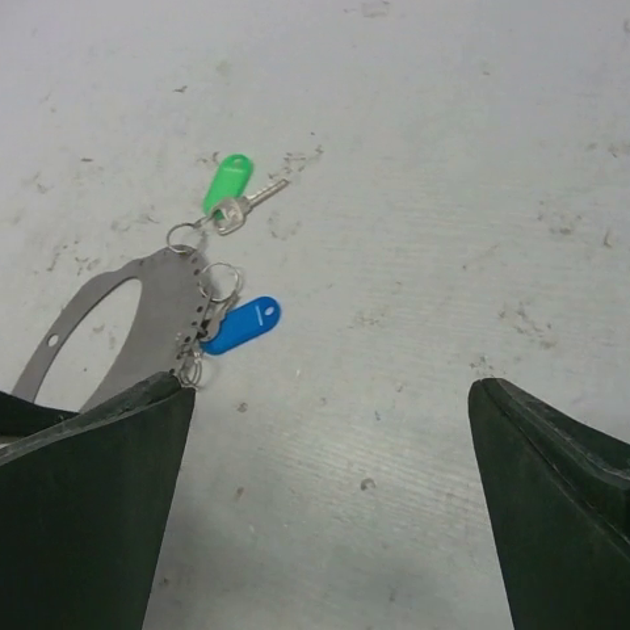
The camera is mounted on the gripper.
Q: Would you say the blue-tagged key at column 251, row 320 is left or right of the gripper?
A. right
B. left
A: B.
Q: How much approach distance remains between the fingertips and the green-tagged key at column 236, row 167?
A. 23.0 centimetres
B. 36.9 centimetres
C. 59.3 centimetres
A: A.
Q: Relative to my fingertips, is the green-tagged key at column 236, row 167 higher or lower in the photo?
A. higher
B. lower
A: A.
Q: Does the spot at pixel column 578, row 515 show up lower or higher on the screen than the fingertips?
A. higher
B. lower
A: B.
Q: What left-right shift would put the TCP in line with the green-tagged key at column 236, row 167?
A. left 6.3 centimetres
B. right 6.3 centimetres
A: A.
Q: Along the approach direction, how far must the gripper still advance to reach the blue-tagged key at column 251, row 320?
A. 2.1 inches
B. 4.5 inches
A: B.
